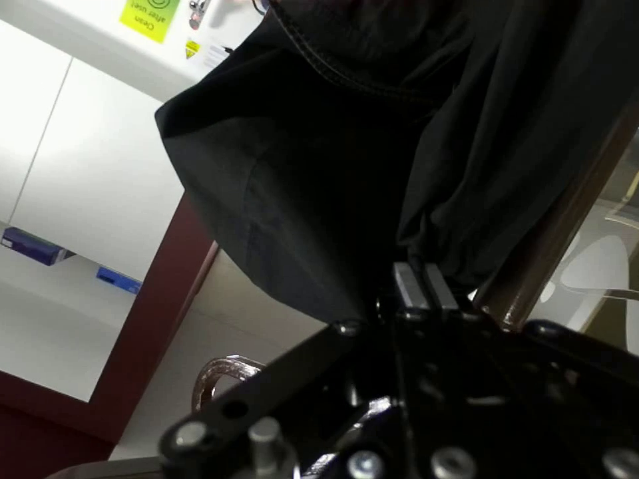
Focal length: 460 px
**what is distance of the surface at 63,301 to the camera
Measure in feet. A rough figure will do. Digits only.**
8

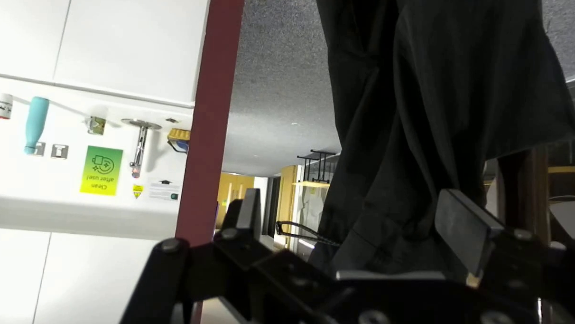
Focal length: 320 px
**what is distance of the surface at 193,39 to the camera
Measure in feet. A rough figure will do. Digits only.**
5

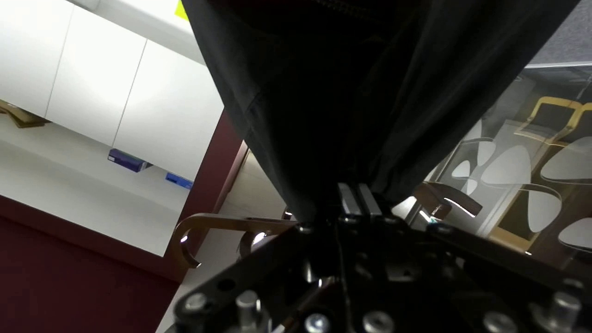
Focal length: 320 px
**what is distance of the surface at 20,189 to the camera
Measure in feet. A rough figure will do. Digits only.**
7

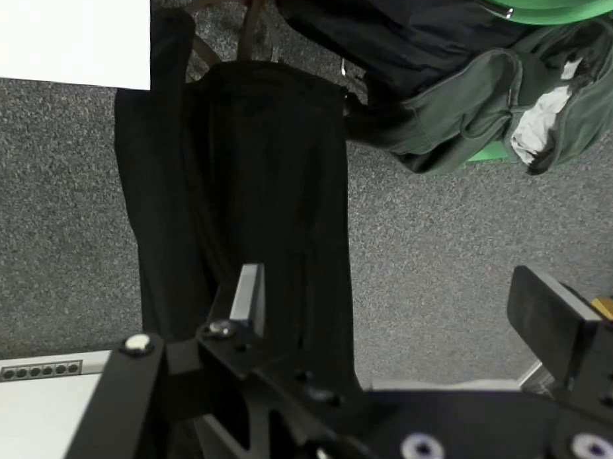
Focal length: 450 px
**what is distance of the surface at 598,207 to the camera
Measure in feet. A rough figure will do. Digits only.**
7

